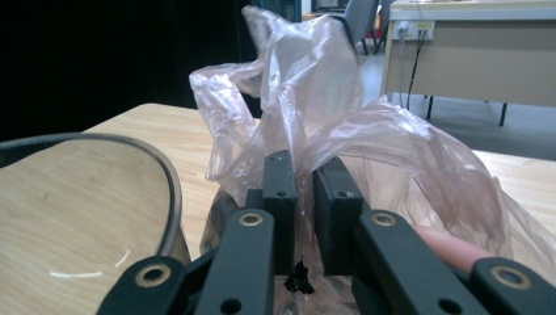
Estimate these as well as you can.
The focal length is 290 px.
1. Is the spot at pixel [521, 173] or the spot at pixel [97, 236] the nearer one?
spot at pixel [97, 236]
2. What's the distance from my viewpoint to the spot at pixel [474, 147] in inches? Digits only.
61.4
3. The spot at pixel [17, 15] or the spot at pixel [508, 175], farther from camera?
spot at pixel [17, 15]
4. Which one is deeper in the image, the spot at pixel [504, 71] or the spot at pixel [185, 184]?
spot at pixel [504, 71]
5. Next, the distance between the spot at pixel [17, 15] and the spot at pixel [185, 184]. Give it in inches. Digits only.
42.1
